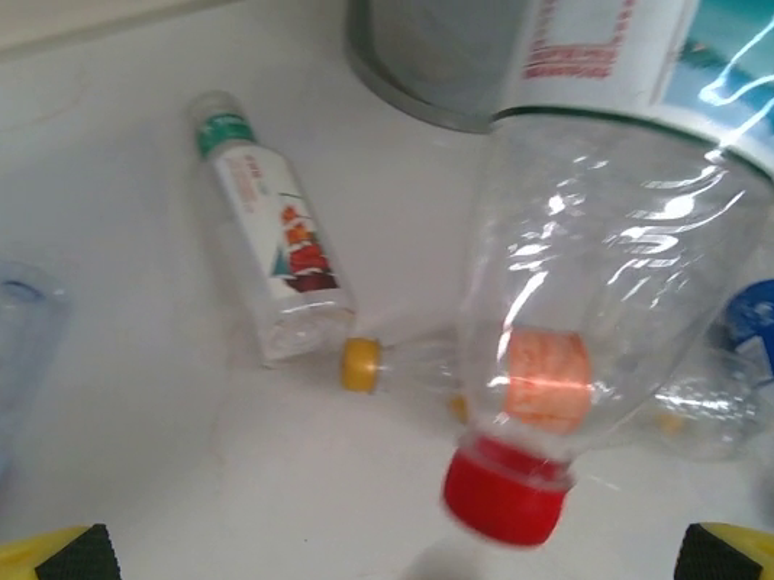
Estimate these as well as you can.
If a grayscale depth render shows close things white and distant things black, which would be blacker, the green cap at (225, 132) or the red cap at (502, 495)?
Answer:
the green cap
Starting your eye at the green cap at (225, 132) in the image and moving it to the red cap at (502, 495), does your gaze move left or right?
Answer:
right
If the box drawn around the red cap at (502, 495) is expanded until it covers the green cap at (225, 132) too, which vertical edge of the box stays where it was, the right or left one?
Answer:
right
